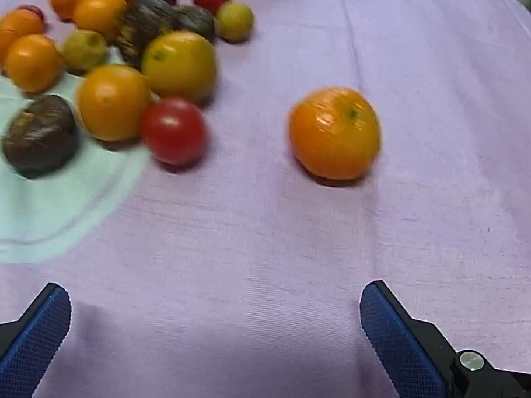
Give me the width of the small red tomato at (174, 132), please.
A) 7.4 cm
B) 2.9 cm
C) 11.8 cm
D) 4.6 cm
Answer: B)
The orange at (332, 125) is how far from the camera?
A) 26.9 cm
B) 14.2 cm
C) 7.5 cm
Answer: B)
